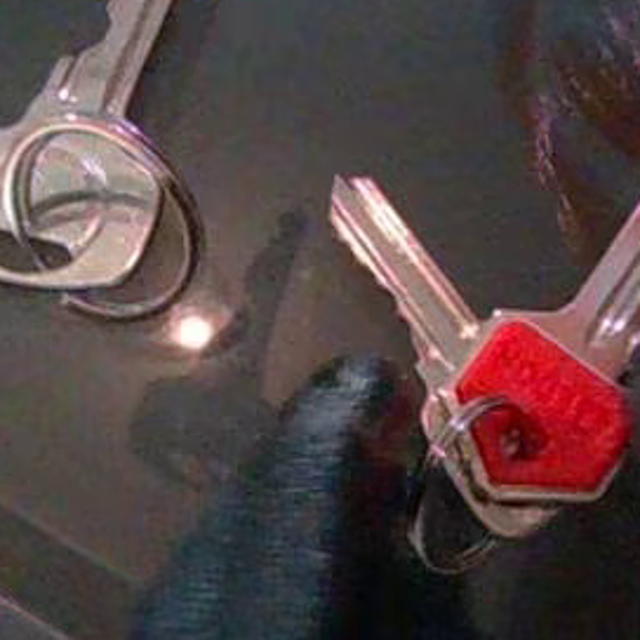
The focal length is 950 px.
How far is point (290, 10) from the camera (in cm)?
14.0
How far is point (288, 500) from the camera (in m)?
0.074
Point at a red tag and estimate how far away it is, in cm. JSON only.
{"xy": [568, 438], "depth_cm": 10.0}
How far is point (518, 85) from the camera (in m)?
0.135
